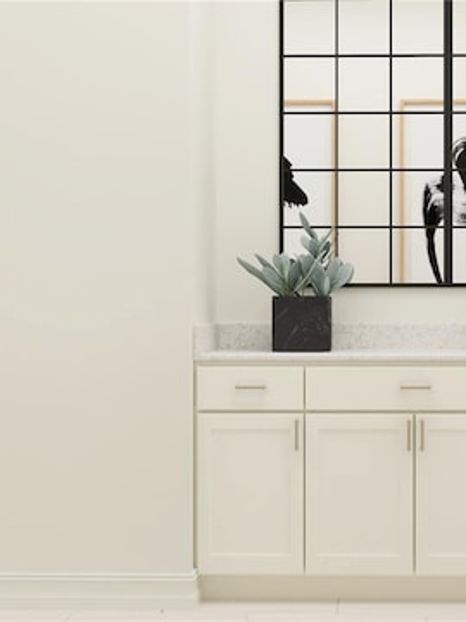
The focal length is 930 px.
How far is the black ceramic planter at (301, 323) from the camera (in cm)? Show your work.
Edges: (271, 323), (332, 323)
Physical size ≈ 22.3 cm
Size in pixels = 332 − 271 = 61 px
Distance from the camera = focal length × physical size ÷ size in pixels = 930 × 22.3 ÷ 61 = 340.0 cm
